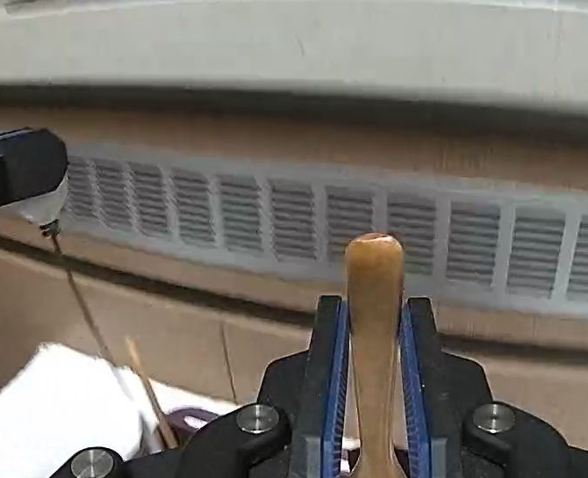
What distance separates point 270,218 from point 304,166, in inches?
1.8 inches

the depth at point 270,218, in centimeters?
35.0 centimeters

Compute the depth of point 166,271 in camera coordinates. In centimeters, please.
41.1 centimeters

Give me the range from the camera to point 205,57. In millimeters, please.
289 millimeters

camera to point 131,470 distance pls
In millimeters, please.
81 millimeters

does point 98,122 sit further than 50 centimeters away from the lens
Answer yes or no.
no

